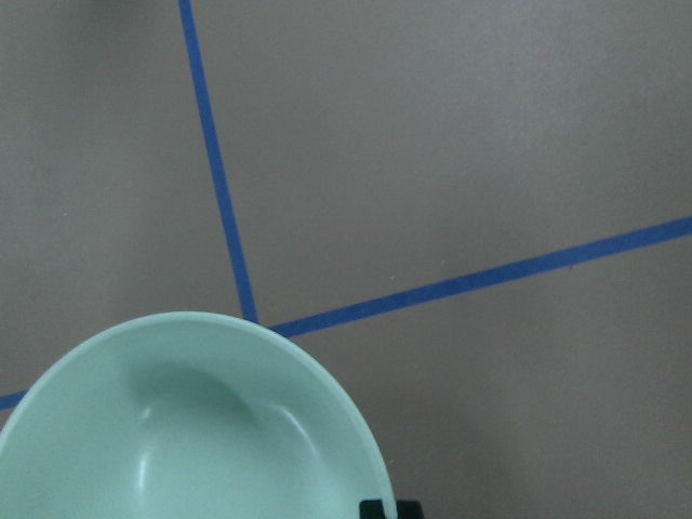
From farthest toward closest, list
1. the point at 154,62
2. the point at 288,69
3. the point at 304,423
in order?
the point at 154,62 > the point at 288,69 > the point at 304,423

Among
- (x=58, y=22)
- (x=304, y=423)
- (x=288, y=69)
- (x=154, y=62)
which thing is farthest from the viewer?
(x=58, y=22)

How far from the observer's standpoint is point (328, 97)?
343 mm

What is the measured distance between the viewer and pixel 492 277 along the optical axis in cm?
29.7

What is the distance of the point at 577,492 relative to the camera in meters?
0.269

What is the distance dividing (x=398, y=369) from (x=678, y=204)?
184 mm

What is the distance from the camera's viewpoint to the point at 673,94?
287 mm

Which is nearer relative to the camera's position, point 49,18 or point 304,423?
point 304,423

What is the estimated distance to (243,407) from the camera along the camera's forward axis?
0.711 ft

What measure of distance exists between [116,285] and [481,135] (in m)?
0.276

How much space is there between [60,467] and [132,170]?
0.238 m

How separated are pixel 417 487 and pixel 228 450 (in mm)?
129

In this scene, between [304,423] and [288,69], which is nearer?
[304,423]

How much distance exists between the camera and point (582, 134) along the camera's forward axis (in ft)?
0.972

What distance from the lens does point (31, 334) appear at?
1.240 ft

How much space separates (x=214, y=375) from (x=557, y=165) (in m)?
0.226

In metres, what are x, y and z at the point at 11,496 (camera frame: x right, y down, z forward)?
(-0.123, 0.088, 0.183)

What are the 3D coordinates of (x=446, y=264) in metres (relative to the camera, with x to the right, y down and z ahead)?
(0.061, 0.004, 0.305)

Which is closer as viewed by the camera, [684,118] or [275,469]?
[275,469]

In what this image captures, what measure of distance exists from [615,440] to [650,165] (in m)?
0.155

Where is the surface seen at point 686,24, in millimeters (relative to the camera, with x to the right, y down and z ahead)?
(199, -137, 290)

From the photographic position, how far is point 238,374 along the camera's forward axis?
210 millimetres

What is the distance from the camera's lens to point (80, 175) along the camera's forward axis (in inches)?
15.33
